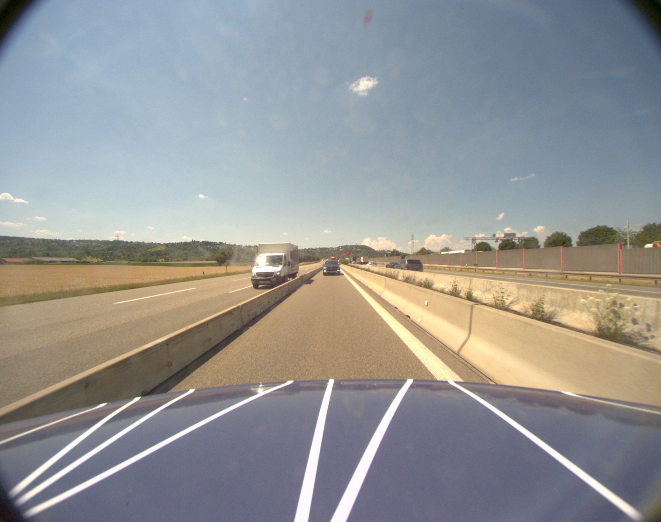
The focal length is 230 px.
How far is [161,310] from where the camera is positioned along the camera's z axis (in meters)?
9.01

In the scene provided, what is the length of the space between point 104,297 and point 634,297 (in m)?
27.5

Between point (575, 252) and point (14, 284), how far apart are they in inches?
2923

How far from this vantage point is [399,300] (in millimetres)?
7236

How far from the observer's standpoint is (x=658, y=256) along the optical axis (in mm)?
21470

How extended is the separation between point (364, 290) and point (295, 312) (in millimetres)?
5719

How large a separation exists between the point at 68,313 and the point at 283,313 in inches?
347

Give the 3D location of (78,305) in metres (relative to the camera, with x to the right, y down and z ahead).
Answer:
(-11.85, 1.96, 10.86)

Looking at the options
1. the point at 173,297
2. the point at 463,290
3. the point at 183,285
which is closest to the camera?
the point at 463,290

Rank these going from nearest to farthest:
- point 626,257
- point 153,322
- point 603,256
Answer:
point 153,322
point 626,257
point 603,256

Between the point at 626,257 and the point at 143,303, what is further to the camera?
the point at 626,257

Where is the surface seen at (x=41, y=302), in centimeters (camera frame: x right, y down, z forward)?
(-1477, 198, 1182)

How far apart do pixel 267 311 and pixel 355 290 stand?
632 centimetres

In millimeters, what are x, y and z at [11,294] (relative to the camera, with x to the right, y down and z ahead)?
(-30481, 2932, 22086)

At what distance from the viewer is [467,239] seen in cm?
5119

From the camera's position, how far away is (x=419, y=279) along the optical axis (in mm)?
13817

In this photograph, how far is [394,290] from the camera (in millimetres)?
7878

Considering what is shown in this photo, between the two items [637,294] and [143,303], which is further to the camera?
[637,294]

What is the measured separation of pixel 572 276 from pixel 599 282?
341 inches

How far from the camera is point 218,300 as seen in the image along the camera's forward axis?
1112cm

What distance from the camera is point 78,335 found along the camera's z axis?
597cm

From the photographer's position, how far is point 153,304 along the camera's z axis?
10396mm

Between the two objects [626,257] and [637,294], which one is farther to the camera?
[626,257]
